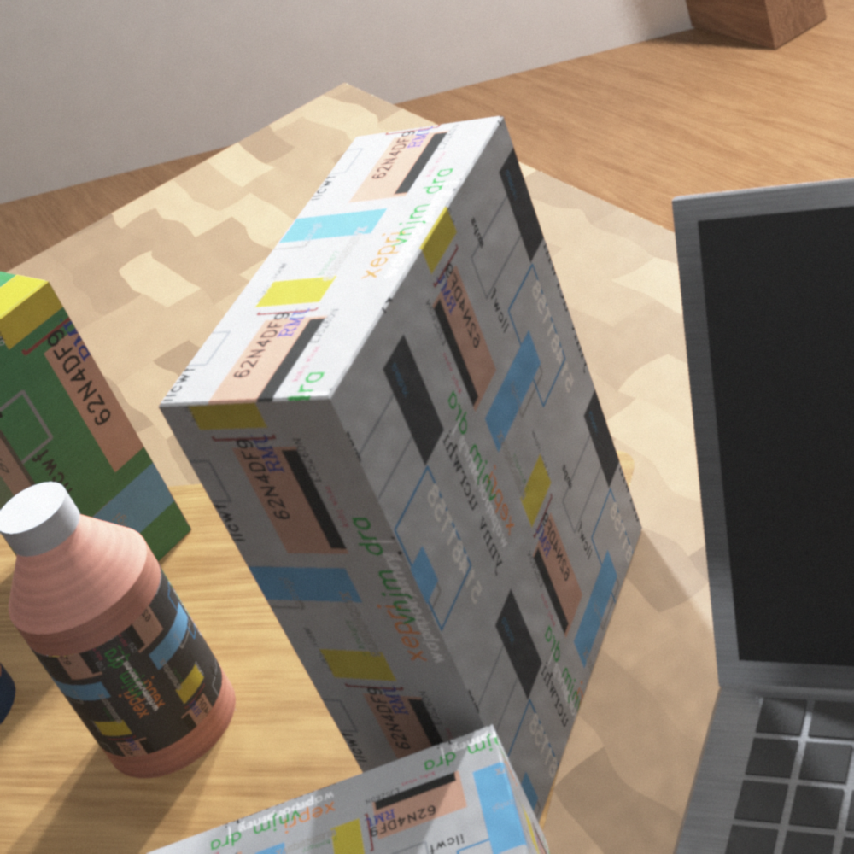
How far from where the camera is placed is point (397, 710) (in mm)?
520

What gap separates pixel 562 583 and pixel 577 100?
2254 millimetres

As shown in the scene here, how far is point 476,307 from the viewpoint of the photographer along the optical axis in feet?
1.680

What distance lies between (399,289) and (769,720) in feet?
0.699

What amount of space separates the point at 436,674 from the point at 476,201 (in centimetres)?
16.6

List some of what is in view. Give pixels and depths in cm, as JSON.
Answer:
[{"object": "box", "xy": [418, 453], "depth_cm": 47.1}]

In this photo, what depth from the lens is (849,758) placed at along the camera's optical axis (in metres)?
0.507

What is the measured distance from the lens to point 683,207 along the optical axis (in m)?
0.519

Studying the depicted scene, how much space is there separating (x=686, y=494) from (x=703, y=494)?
0.124 meters

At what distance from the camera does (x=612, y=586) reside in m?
0.619

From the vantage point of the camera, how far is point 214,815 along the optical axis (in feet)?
1.983

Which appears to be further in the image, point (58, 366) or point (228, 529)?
point (58, 366)

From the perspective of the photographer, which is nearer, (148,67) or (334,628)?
(334,628)

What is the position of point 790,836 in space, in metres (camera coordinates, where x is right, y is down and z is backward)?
(0.123, 0.138, -0.490)

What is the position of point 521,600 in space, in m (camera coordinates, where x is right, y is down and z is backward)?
(0.035, 0.064, -0.537)

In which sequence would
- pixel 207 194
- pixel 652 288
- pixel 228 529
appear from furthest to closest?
pixel 207 194 > pixel 652 288 > pixel 228 529

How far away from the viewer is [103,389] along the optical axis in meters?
0.715

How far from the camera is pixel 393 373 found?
0.458 meters
